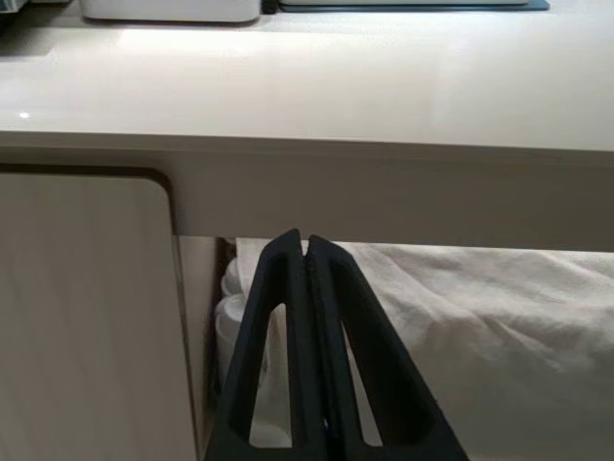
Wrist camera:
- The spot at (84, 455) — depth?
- About 755 millimeters
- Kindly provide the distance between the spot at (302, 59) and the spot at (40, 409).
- About 483 millimeters
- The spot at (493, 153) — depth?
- About 498 millimeters
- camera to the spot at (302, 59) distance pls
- About 606 millimeters
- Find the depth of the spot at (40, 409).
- About 696 millimeters
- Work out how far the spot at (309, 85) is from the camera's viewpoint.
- About 562 millimeters
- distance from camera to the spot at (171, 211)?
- About 522 millimeters
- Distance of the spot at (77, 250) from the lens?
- About 546 millimeters
